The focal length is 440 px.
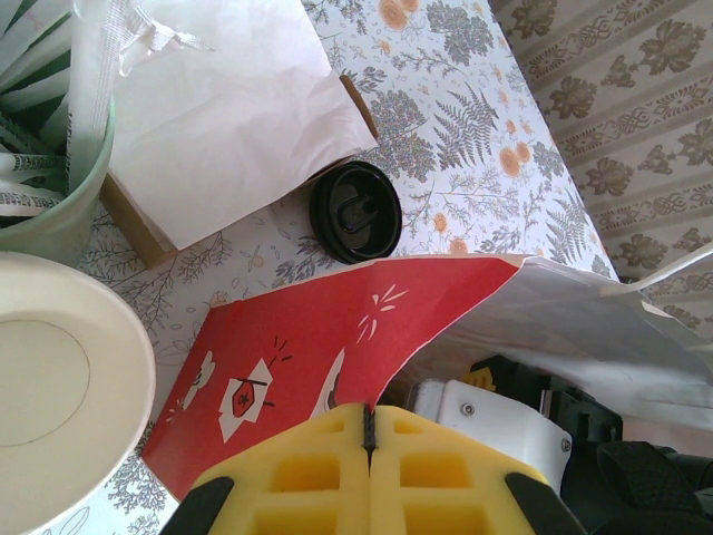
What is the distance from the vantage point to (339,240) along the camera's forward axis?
36.3cm

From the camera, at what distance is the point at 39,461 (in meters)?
0.190

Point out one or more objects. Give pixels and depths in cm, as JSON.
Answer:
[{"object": "cream-lined cup", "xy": [56, 380], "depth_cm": 22.4}]

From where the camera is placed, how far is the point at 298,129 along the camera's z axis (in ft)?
1.095

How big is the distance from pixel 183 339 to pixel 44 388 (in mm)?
96

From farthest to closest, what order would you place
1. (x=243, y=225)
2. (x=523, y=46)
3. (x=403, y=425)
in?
(x=523, y=46)
(x=243, y=225)
(x=403, y=425)

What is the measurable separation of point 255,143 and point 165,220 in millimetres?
90

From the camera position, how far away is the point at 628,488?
0.531 ft

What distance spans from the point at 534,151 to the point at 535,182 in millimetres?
50

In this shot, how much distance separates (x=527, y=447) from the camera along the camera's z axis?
0.185 m

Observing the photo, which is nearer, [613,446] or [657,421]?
[613,446]

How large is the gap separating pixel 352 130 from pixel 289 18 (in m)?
0.105

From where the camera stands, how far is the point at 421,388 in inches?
7.24

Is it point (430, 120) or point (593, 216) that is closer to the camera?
point (430, 120)

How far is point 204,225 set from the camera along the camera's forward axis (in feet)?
0.905

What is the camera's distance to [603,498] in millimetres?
172

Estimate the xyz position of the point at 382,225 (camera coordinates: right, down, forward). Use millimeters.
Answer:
(21, -39, 405)

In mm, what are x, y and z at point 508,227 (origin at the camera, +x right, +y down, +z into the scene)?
(190, -52, 556)
